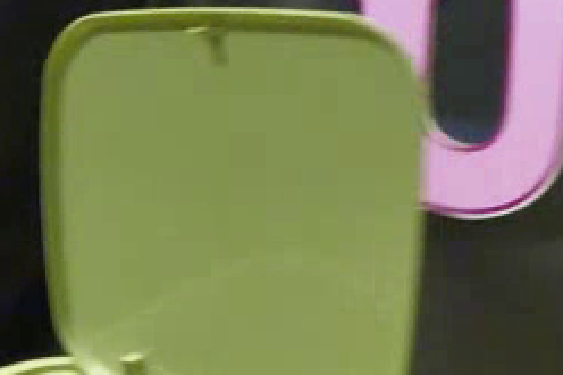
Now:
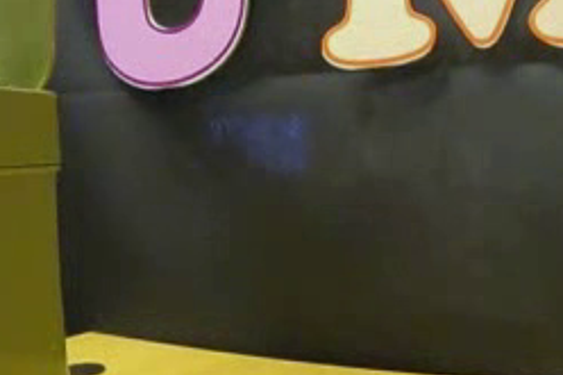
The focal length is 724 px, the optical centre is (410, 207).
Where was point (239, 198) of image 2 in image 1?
[517, 373]
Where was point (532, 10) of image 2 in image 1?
out of view
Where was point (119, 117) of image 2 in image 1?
hidden
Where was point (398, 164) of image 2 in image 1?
out of view
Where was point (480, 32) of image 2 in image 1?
out of view
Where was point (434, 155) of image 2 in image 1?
out of view
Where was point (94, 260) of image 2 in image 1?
hidden
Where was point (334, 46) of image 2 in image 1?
out of view
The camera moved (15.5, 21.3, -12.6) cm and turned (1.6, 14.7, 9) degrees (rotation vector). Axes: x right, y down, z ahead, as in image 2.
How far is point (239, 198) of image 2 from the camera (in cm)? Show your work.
In image 1: (517, 373)
Lens distortion: too large to triangulate
Depth by eye ≈ 82.3 cm
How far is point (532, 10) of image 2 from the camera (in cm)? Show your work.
In image 1: out of view, so can't triangulate
Depth by eye ≈ 67.6 cm
